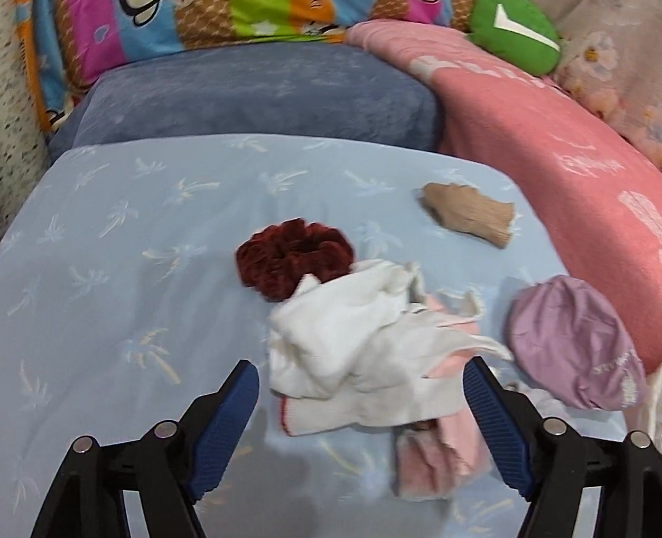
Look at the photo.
camera depth of the white cloth at x=354, y=347 (millimetres): 180
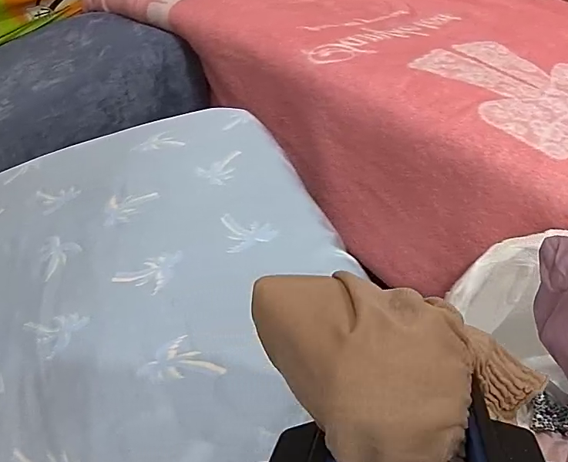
camera depth of the tan sock at x=377, y=372 (millimetres): 84
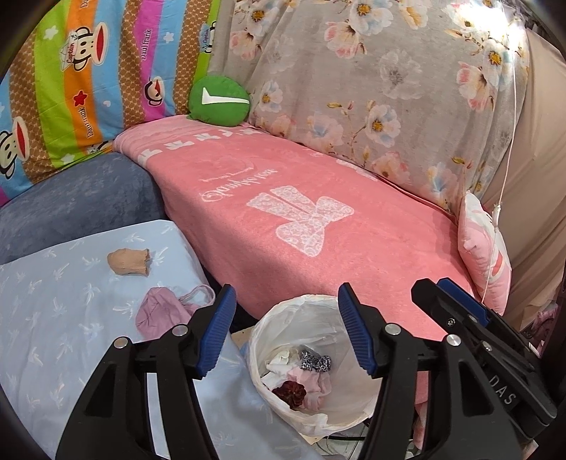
camera depth of the white-bagged bin at x=283, y=318 (millimetres): 371
